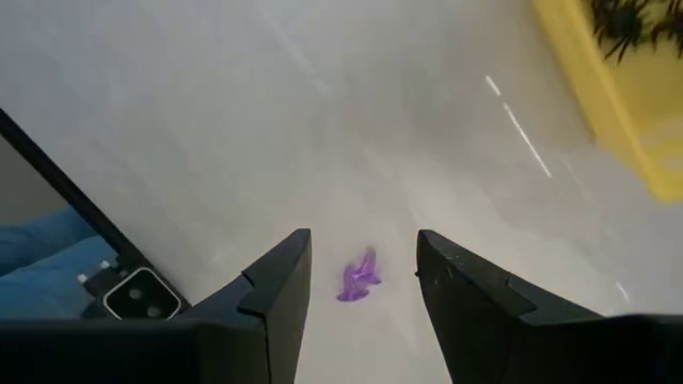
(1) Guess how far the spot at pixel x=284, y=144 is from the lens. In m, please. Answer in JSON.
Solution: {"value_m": 0.228}
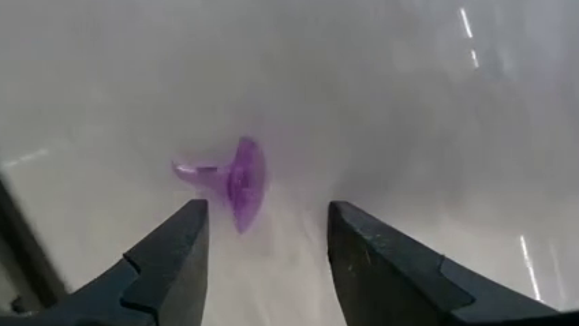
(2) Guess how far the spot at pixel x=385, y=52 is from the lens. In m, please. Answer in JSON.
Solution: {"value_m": 0.098}
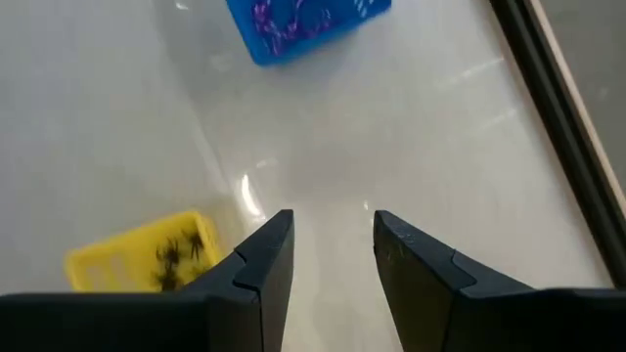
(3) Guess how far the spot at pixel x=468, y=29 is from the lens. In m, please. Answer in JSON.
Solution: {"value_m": 0.294}
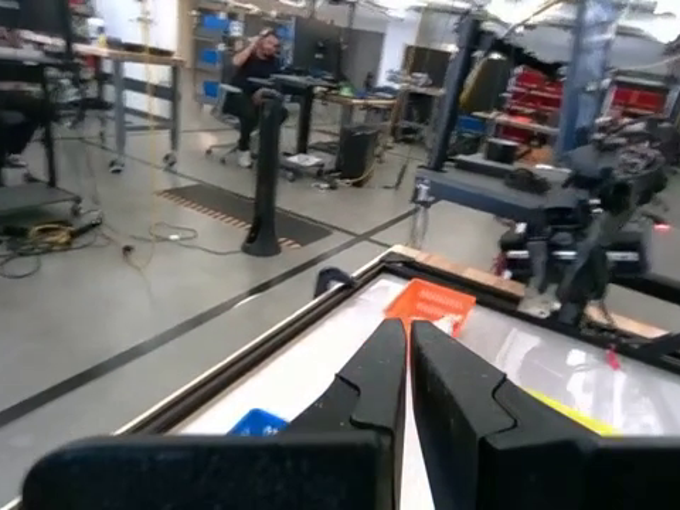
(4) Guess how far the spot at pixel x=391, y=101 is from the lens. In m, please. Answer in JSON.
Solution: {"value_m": 4.993}
